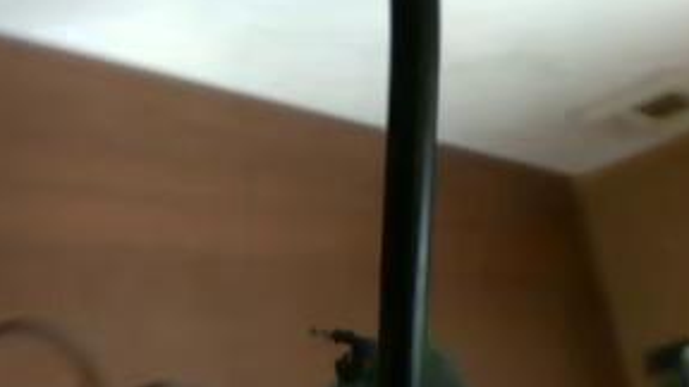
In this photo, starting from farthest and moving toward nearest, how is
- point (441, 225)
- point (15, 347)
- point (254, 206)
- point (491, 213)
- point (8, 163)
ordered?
point (491, 213) → point (441, 225) → point (254, 206) → point (8, 163) → point (15, 347)

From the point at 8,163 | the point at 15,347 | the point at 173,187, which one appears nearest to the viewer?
the point at 15,347

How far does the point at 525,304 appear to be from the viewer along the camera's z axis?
92.9 cm

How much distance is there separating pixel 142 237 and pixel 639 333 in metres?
0.72

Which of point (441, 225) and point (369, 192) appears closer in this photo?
point (369, 192)

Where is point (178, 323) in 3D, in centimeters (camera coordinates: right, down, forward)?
(-12.1, 9.5, 59.9)

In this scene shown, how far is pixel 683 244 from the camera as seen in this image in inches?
39.69

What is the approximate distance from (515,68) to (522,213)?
0.949ft

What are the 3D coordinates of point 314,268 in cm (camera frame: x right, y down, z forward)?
(-2.5, 6.6, 71.2)

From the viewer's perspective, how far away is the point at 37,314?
1.735 ft

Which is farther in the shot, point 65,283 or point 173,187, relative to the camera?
point 173,187

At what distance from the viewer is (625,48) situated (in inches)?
29.52

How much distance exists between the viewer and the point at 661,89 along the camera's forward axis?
0.86 metres

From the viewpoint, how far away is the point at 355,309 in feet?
2.40

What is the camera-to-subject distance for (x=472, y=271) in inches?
34.55

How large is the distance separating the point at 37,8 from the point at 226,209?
0.22m

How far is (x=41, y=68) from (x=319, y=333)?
12.25 inches

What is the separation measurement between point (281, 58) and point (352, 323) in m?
0.25

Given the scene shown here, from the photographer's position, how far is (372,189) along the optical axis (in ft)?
2.64

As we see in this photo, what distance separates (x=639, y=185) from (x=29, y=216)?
2.670 ft

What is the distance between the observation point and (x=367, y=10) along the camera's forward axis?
612 millimetres

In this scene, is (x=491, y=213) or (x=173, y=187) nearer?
(x=173, y=187)

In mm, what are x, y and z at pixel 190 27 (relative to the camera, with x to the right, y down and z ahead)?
(-118, -128, 600)
